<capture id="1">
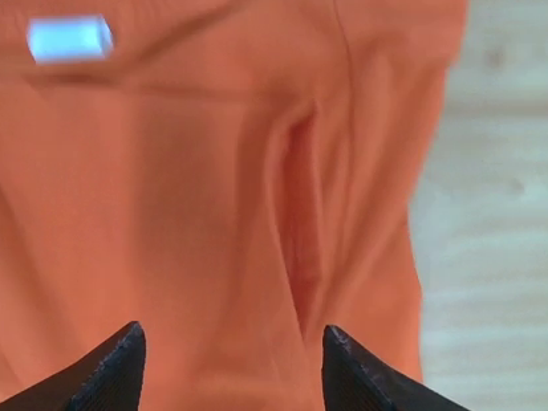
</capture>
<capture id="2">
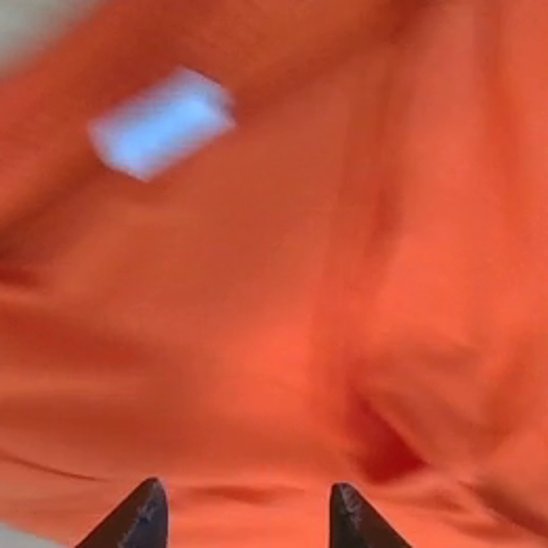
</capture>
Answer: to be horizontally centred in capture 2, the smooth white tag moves right.
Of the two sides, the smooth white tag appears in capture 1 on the left.
